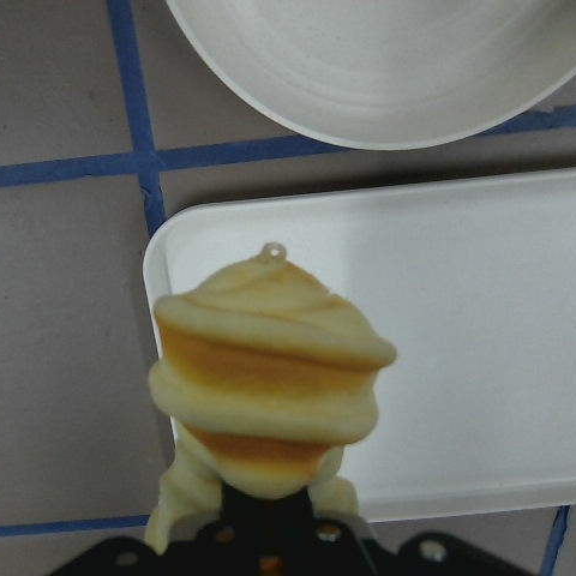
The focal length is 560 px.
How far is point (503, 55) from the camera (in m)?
0.246
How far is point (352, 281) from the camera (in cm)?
30.2
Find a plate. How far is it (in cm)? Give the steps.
Position in the image: (385, 75)
Opposite edges: (217, 75), (573, 75)
Apparent span = 573 - 217 = 356 px
Actual span ≈ 15.0 cm
Distance from the camera = focal length × actual span / apparent span = 560 × 15.0 / 356 = 23.6 cm
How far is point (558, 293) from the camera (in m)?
0.307
